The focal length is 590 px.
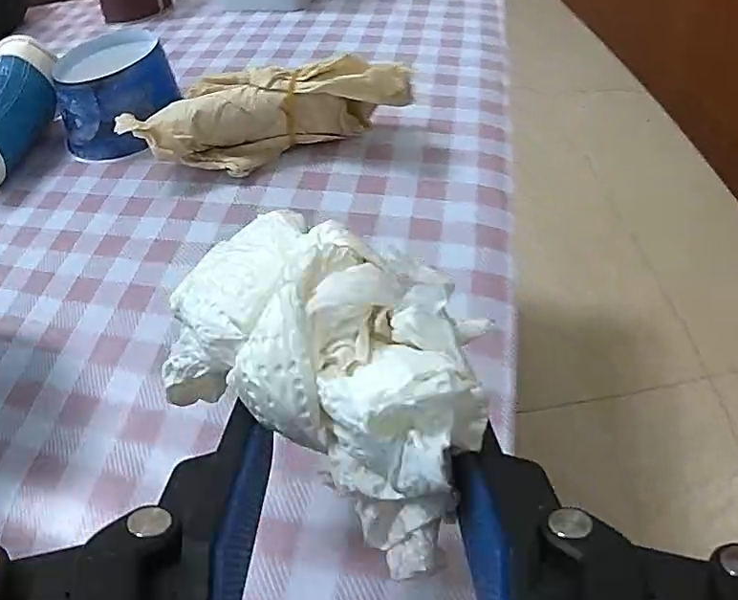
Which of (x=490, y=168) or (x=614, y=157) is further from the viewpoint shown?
(x=614, y=157)

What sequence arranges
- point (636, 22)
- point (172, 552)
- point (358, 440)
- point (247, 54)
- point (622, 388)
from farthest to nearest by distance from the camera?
point (636, 22), point (622, 388), point (247, 54), point (358, 440), point (172, 552)

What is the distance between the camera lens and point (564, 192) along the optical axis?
99.7 cm

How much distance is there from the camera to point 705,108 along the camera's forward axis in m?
1.018

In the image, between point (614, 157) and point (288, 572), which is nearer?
point (288, 572)

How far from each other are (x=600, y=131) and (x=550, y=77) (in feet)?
0.795

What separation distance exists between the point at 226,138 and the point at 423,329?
8.39 inches

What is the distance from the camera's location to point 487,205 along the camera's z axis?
0.893ft

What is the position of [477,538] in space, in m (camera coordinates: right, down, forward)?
(0.017, 0.038, 0.086)

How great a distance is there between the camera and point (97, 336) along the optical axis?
0.226 metres

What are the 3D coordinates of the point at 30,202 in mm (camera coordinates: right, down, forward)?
(-193, -53, 291)

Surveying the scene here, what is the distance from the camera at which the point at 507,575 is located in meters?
0.072

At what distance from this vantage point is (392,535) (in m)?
0.112

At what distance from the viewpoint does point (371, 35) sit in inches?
15.97

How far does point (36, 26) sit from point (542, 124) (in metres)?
0.969

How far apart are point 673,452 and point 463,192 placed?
0.571m

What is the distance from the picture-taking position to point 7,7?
0.464 metres

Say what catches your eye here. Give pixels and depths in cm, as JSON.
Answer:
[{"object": "tabletop", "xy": [43, 384], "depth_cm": 21.0}]
